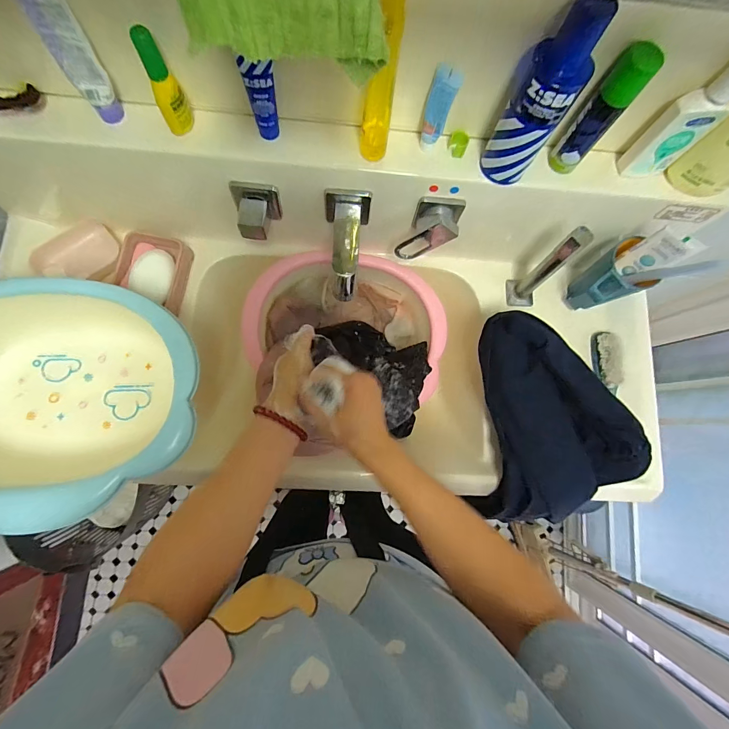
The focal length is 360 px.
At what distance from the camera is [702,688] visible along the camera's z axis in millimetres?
878

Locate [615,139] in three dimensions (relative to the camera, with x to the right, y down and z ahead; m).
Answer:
(0.309, -0.277, 0.444)

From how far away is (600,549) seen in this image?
118.6cm

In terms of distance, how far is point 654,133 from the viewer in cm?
39.3

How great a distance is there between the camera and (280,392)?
381mm

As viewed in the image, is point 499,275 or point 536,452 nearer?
point 536,452

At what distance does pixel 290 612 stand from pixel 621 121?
2.035ft

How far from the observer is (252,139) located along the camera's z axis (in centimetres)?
44.3

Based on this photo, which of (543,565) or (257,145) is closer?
(257,145)

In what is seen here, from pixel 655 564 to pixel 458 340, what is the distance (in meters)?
1.340

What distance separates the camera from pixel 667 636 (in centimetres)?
98.0

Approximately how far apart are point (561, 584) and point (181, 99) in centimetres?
169.7

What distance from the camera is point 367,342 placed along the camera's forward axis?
58.3 cm

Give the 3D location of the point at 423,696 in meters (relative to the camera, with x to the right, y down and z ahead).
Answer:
(0.032, 0.178, 0.194)

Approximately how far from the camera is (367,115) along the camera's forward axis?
1.275 feet

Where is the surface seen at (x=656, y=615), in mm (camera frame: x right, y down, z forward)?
(797, 685, 987)

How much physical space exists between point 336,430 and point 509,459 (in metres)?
0.278

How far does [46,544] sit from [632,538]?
1.689 m

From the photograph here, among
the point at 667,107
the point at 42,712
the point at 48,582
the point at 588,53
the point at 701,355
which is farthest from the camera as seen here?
the point at 48,582

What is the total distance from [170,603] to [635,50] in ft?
1.998

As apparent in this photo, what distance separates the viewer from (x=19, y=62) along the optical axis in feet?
1.332

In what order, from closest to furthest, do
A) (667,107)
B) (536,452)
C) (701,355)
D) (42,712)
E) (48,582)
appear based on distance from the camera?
(42,712) → (667,107) → (536,452) → (701,355) → (48,582)

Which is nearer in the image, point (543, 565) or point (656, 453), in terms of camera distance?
point (656, 453)
